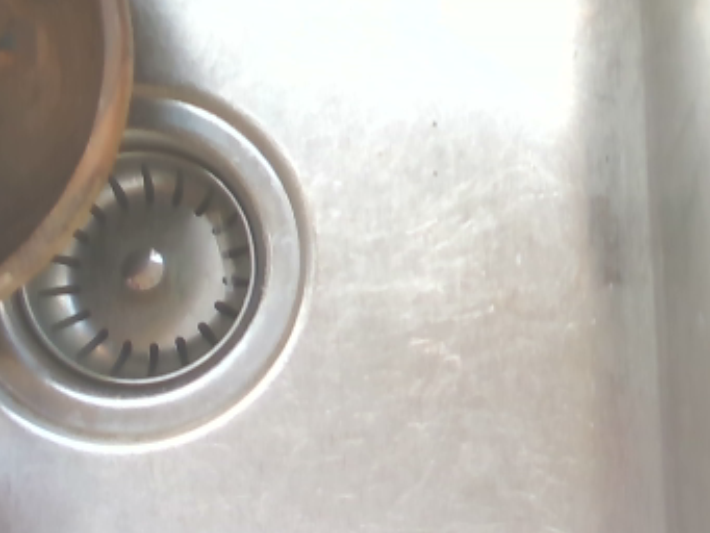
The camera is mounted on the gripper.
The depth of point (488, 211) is 16 in.
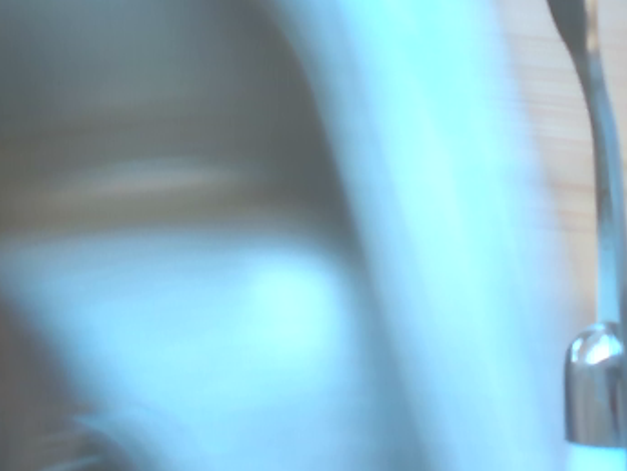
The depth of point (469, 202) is 15 in.
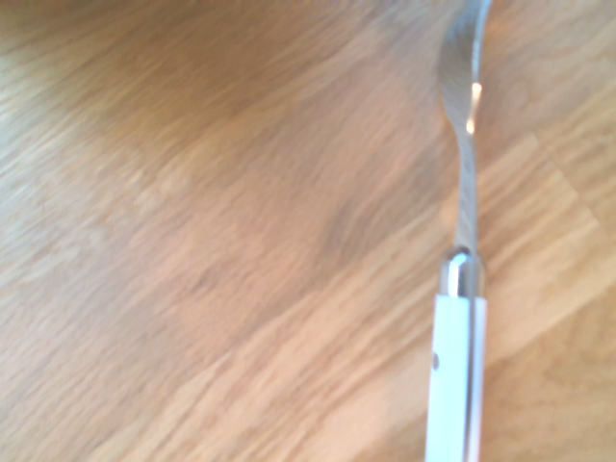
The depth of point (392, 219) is 7 in.
